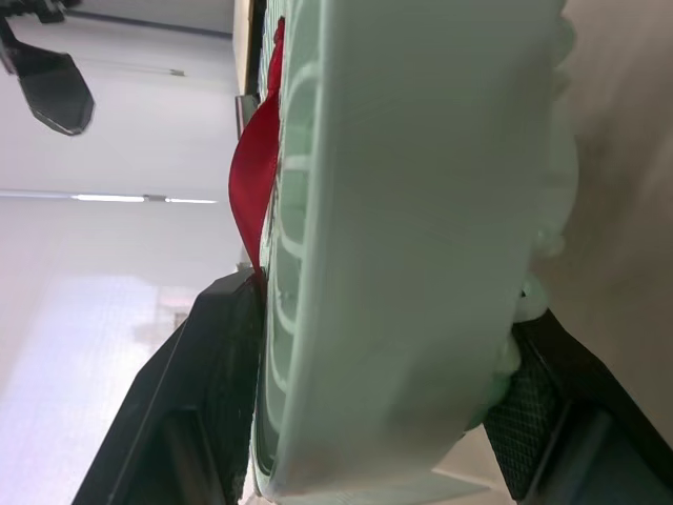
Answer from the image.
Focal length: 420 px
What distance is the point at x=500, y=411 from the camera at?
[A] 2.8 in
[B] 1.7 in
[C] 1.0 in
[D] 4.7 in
[A] 2.8 in
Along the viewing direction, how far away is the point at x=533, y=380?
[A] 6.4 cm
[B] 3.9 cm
[A] 6.4 cm
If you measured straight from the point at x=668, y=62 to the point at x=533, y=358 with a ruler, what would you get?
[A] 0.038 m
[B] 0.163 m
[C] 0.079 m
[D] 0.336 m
[C] 0.079 m
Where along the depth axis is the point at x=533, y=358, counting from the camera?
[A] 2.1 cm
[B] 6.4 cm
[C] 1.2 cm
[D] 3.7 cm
[B] 6.4 cm
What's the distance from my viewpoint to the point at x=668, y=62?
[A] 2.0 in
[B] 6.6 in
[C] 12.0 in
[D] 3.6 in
[D] 3.6 in
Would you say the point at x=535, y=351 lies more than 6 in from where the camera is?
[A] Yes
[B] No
[B] No
